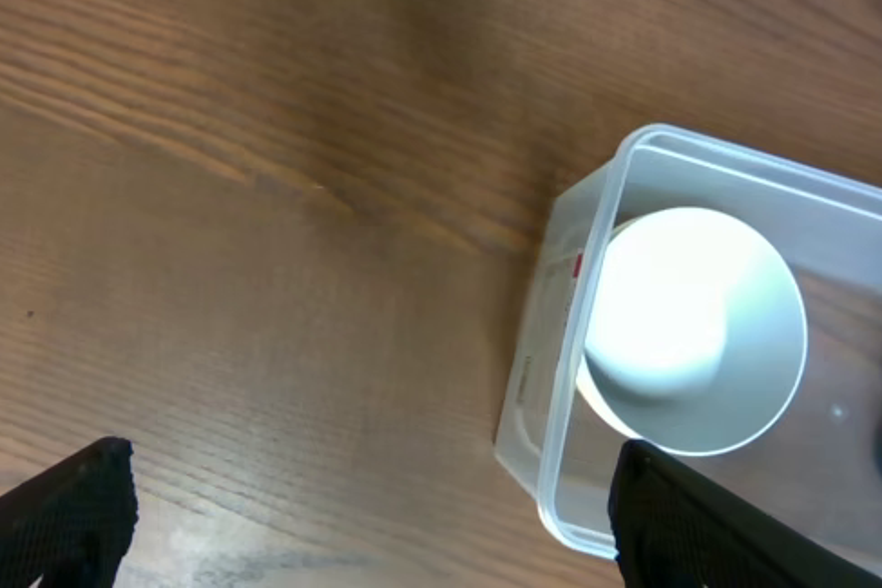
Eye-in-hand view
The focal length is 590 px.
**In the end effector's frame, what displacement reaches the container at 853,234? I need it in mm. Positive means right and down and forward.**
(251, 46, 205)

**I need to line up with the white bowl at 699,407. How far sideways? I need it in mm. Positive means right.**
175

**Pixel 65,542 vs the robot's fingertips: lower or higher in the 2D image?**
lower

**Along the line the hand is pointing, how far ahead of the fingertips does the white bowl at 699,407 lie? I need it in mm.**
171

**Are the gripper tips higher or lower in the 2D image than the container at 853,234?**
lower

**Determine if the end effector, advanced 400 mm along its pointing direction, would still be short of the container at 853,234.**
no

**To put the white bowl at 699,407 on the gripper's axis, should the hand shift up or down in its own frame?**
down

